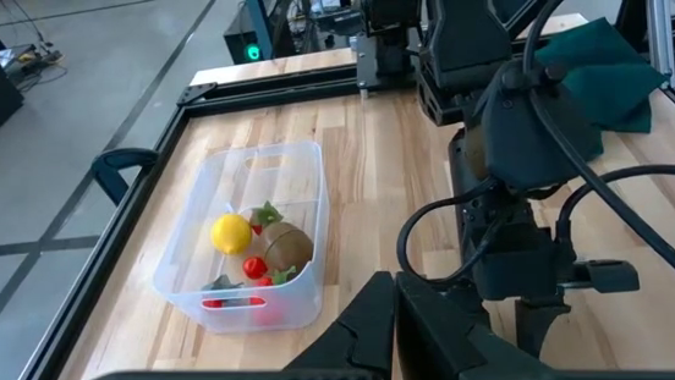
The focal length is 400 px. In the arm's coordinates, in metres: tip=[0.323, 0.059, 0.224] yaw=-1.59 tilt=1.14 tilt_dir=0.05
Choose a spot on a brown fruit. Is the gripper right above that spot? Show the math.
Brown fruit: at (289, 246)
Spot straight below the gripper: below the picture
Gap right in the picture ≈ -0.118 m
Gap up in the picture ≈ 0.203 m
Picture right, in the arm's axes = (cos(yaw), sin(yaw)) = (cos(-1.59), sin(-1.59)) = (-0.019, -1.000)
Picture up, in the arm's axes = (-sin(yaw), cos(yaw)) = (1.000, -0.019)
Move = gap right × picture right + gap up × picture up = -0.118 × (-0.019, -1.000) + 0.203 × (1.000, -0.019) = (0.205, 0.114) m
New position = tip + move = (0.323, 0.059) + (0.205, 0.114) = (0.528, 0.173) m
Length of the move = √(0.205² + 0.114²) = 0.235 m
Lined up (within 0.02 m)? 0.235 ≥ 0.02, so no
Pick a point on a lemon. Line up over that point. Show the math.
Lemon: at (231, 230)
Spot straight below the gripper: below the picture
Gap right in the picture ≈ -0.182 m
Gap up in the picture ≈ 0.229 m
Picture right, in the arm's axes = (cos(yaw), sin(yaw)) = (cos(-1.59), sin(-1.59)) = (-0.019, -1.000)
Picture up, in the arm's axes = (-sin(yaw), cos(yaw)) = (1.000, -0.019)
Move = gap right × picture right + gap up × picture up = -0.182 × (-0.019, -1.000) + 0.229 × (1.000, -0.019) = (0.232, 0.178) m
New position = tip + move = (0.323, 0.059) + (0.232, 0.178) = (0.555, 0.237) m
Length of the move = √(0.232² + 0.178²) = 0.292 m
Lined up before moving (within 0.02 m)? 0.292 ≥ 0.02, so no
